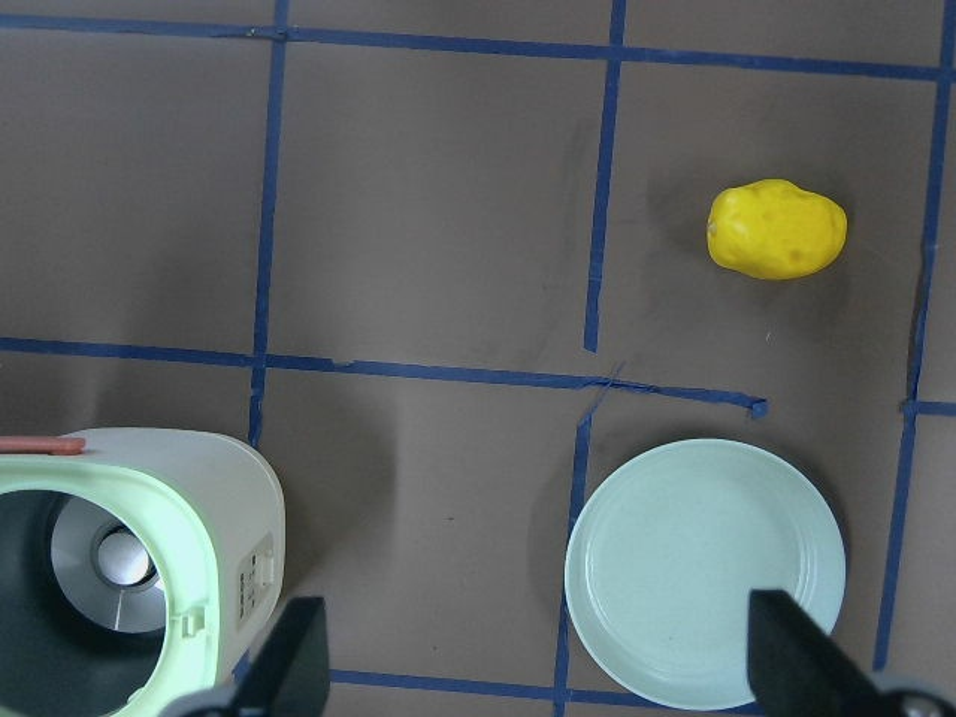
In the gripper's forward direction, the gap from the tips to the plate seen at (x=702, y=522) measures 341 millimeters.
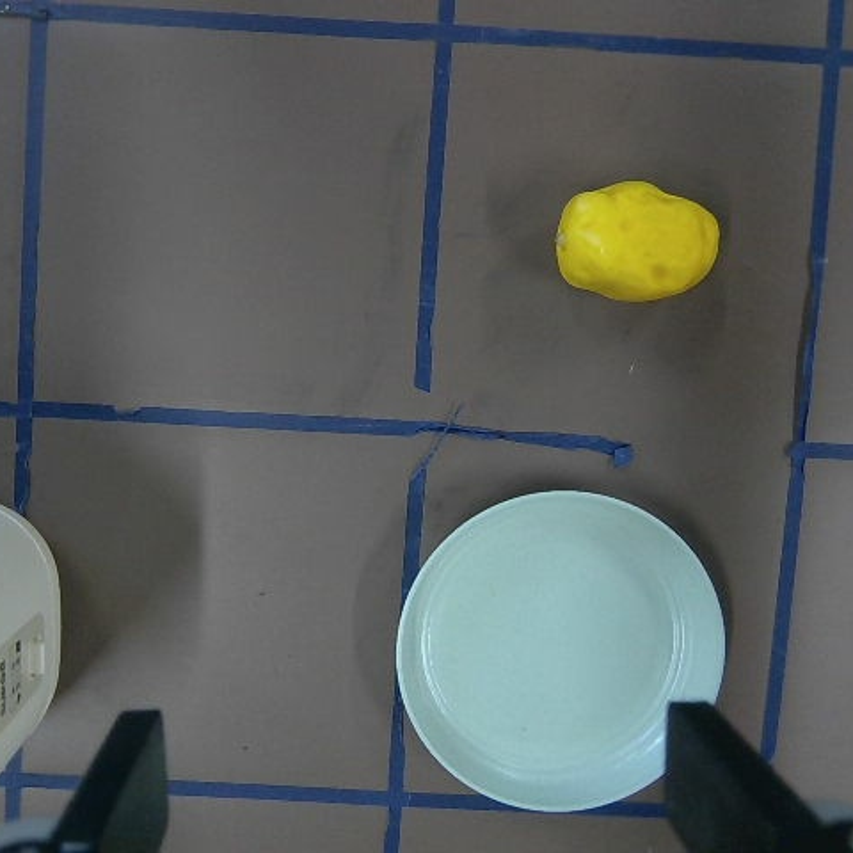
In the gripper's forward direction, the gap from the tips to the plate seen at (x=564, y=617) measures 348 millimeters.
